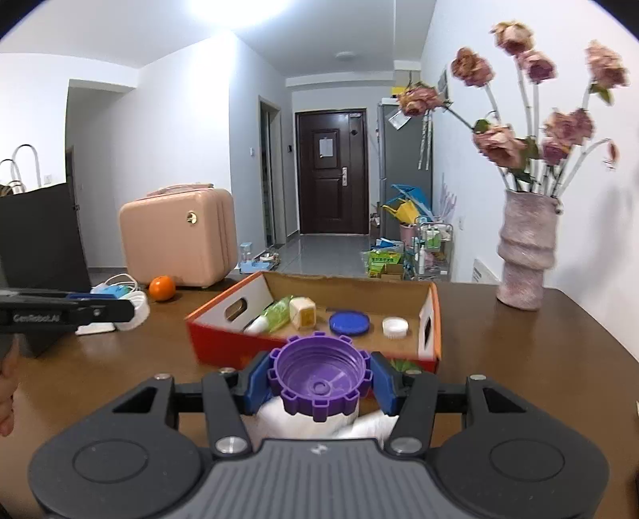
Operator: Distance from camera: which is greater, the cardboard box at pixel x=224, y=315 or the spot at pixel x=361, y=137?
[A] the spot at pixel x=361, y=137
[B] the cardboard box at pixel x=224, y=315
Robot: A
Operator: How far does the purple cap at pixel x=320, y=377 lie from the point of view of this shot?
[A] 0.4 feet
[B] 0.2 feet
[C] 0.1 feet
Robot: A
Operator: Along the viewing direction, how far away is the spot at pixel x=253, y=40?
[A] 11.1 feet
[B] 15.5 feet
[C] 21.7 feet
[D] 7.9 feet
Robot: D
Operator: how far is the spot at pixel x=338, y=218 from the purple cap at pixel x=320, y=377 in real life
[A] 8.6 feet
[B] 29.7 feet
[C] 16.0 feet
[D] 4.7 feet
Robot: C
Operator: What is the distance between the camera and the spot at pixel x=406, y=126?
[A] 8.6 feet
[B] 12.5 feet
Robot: A
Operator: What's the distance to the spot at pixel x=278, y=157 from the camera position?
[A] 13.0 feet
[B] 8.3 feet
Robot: A
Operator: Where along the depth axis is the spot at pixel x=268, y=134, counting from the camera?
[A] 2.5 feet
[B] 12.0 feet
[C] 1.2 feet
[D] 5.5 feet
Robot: B
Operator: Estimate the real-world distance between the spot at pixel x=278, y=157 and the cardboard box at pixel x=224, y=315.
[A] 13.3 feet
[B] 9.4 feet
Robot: A
